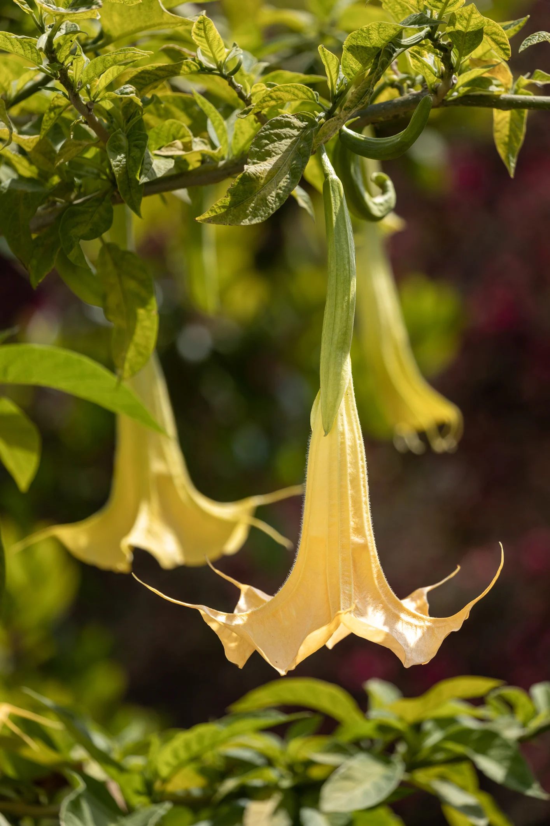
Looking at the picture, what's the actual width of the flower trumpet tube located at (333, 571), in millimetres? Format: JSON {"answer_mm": 149}
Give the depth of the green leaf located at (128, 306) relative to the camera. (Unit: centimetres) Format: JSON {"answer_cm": 66.8}
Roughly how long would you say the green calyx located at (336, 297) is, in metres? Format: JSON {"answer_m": 0.129}
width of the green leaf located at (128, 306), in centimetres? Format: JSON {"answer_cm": 2.8}
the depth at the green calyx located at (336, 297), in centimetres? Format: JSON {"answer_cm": 55.5}
